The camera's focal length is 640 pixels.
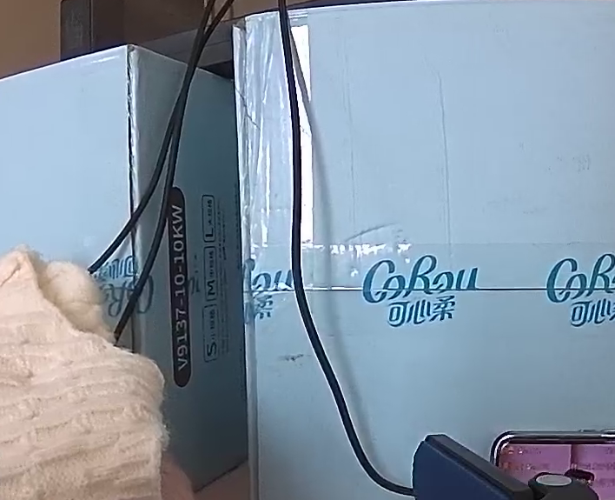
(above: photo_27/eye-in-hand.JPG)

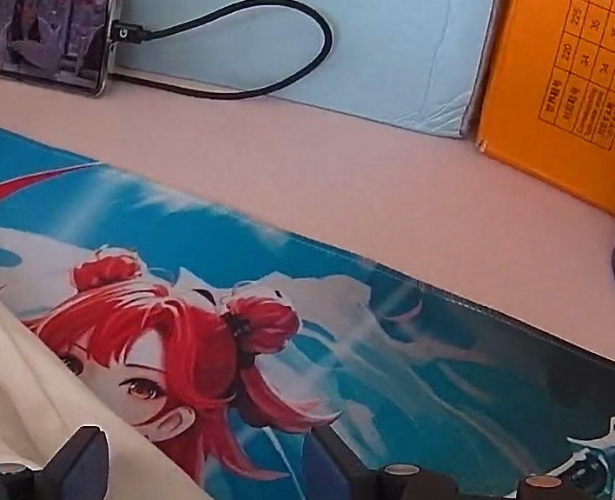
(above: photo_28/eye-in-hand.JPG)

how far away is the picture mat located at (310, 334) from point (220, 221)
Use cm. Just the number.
6.8

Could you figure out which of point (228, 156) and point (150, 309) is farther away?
point (228, 156)

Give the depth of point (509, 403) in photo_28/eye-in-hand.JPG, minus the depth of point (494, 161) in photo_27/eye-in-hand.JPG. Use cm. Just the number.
-8.7

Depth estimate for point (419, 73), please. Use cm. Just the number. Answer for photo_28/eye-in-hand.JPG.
32.0

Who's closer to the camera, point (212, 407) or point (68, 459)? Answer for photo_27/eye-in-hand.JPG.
point (68, 459)

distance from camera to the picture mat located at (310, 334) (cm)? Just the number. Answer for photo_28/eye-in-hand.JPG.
22.1

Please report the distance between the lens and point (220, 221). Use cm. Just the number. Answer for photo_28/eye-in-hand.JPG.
26.2

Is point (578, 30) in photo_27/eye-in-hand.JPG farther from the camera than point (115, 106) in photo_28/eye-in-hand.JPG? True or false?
False

